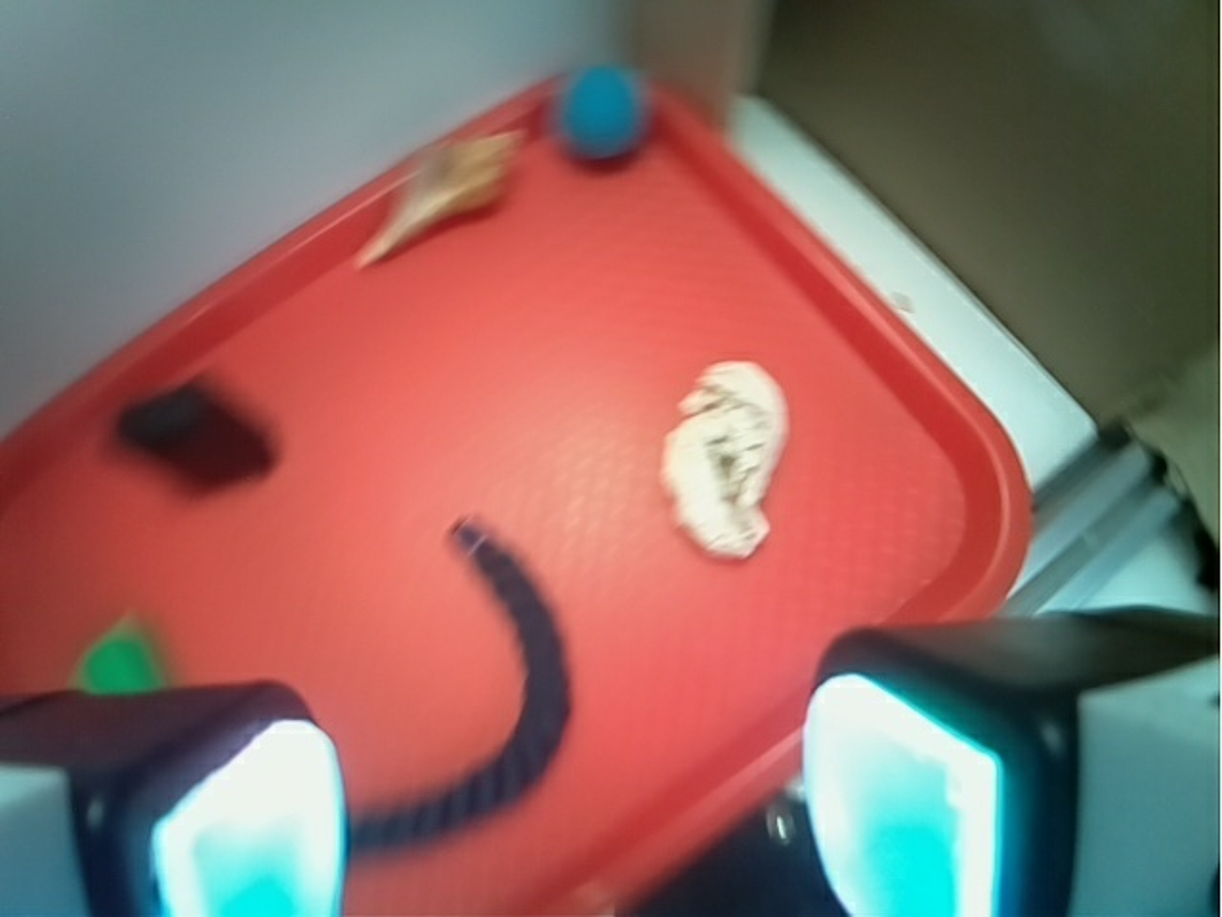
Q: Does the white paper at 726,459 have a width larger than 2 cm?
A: Yes
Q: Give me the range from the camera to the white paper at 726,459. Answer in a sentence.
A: From the viewpoint of this photo, the white paper at 726,459 is 23.9 cm away.
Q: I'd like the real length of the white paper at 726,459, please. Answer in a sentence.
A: Measured along its longest side, the white paper at 726,459 is about 7.8 cm.
